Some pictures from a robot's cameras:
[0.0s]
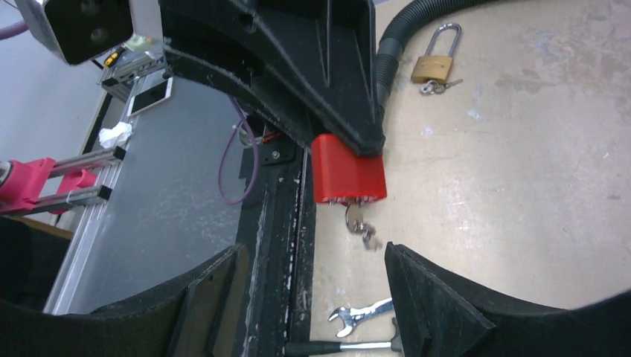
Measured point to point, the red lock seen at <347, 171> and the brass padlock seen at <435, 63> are 45.1 cm apart.
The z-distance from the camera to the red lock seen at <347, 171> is 14.7 cm.
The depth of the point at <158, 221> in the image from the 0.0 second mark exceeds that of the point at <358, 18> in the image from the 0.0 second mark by 48.2 cm.
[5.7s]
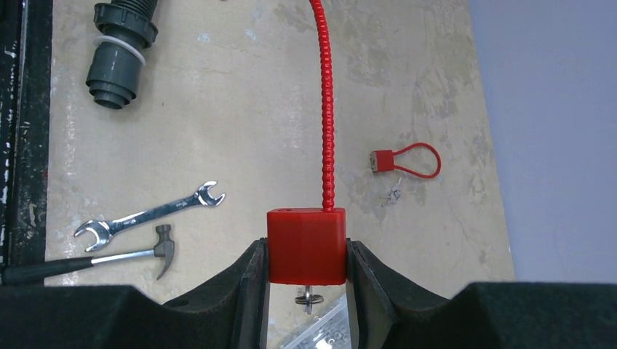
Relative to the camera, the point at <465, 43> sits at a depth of 62.9 cm.
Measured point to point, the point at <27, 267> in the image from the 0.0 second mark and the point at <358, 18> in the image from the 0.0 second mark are 99.0 cm apart.
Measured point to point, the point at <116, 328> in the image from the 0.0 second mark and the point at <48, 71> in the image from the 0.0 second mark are 323.2 cm apart.
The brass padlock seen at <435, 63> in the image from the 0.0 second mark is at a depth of 52.0 cm.
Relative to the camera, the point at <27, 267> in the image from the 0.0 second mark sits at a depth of 77.0 cm.
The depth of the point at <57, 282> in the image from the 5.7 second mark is 35.2 cm.
